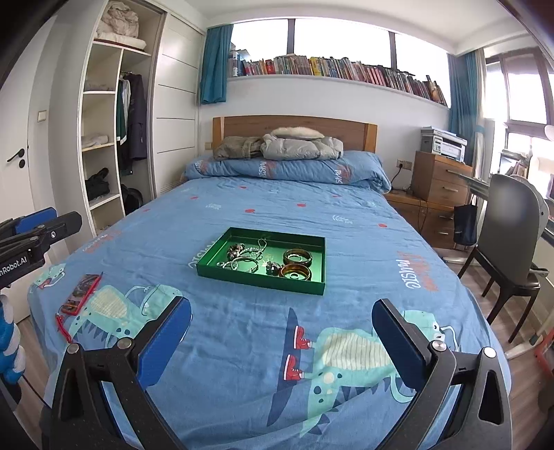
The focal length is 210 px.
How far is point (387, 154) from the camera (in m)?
1.778
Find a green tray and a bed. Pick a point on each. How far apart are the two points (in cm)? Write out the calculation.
Green tray: at (208, 268), depth ≈ 47.0 cm
Bed: at (242, 215), depth ≈ 84.7 cm
Difference in the image plane ≈ 16.1 cm
Depth difference = 84.7 − 47.0 = 37.7 cm
Total distance = √(difference in the image plane² + depth difference²) = √(16.1² + 37.7²) = 41.0 cm
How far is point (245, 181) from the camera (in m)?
1.422
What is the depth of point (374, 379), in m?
0.264
